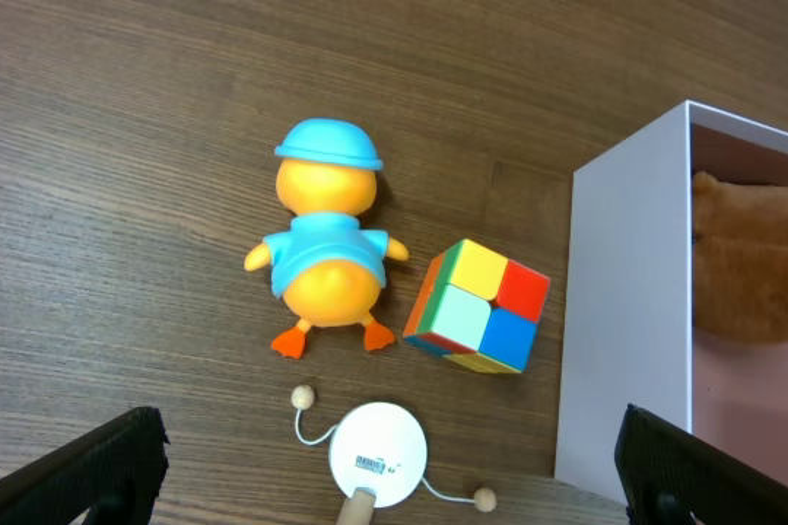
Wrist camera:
<question>Find x, y, z, in cm, such that the plush is at the fingertip point plus (x, y, z) along the camera axes x right, y up, z backward.</question>
<answer>(20.9, 4.9, -15.8)</answer>
